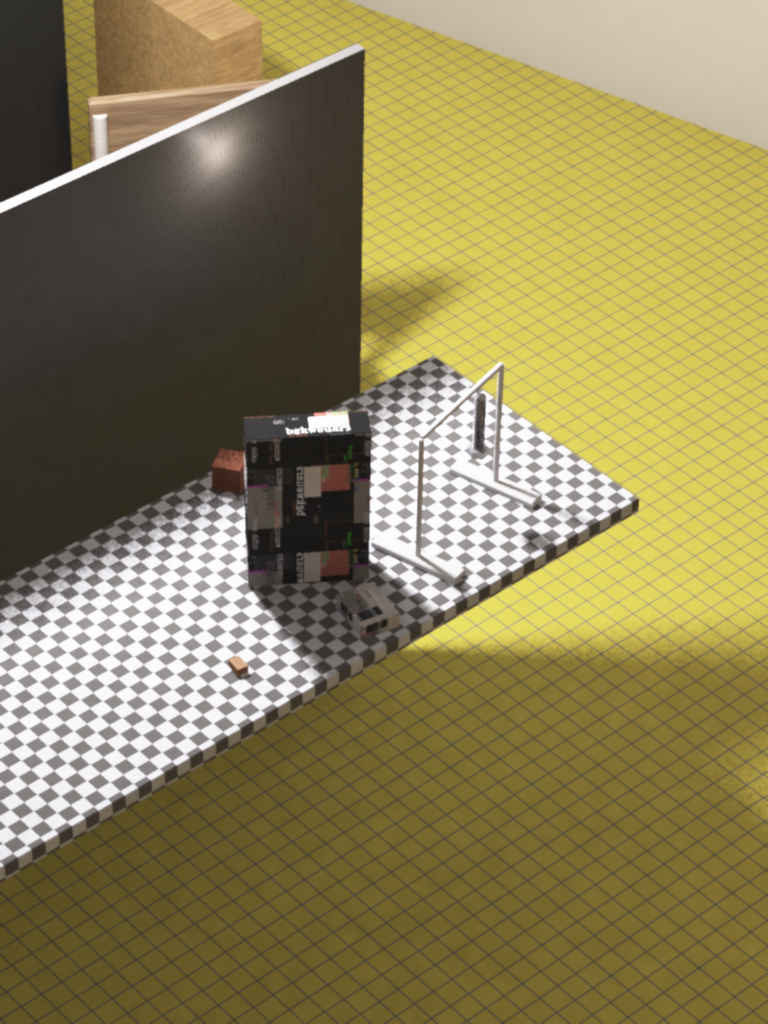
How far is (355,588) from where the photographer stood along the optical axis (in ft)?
16.23

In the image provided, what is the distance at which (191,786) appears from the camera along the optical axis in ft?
19.15

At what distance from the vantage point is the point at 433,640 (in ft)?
20.17

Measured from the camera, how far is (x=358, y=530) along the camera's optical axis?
16.201 feet

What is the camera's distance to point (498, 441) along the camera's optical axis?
5.12 metres

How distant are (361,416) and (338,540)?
0.22 meters

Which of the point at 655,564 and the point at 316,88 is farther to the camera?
the point at 655,564

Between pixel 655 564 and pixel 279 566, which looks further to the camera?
pixel 655 564

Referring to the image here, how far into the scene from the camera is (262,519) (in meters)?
4.90

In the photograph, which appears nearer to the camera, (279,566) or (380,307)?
(279,566)

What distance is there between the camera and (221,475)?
5146 mm

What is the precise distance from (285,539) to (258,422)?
20.9 cm

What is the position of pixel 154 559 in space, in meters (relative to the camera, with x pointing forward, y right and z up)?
(5.034, -0.362, -0.075)

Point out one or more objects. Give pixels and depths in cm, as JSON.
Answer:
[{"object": "bolt", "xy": [478, 441], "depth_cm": 503.0}]

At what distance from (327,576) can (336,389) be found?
73.5 centimetres

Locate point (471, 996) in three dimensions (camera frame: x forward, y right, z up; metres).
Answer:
(5.459, 0.150, -0.830)

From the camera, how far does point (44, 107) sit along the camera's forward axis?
6.04m

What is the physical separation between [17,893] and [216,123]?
4.756ft
